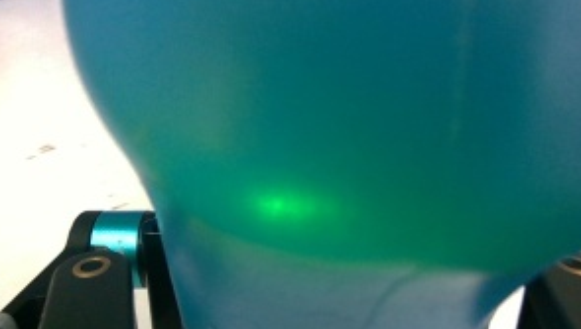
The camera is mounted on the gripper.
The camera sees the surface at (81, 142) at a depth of 244mm.
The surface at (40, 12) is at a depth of 332mm.
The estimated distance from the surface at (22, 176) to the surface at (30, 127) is 40mm.
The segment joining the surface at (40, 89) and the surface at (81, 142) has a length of 64mm.
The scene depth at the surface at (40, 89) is 273mm.
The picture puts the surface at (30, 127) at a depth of 250mm.
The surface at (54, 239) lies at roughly 202mm from the camera.
